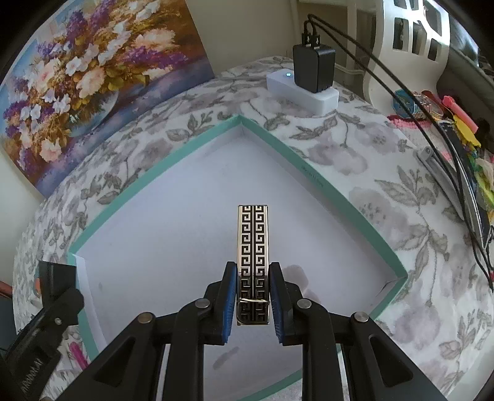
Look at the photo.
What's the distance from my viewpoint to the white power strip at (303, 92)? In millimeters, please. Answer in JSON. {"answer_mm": 209}
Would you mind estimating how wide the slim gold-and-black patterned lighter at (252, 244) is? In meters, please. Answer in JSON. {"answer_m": 0.019}
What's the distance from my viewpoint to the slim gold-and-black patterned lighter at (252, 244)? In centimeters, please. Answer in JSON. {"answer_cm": 11.9}
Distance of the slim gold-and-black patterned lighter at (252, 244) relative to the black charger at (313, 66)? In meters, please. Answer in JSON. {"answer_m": 0.215}
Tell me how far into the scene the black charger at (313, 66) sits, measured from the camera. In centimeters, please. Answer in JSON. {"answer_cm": 16.4}
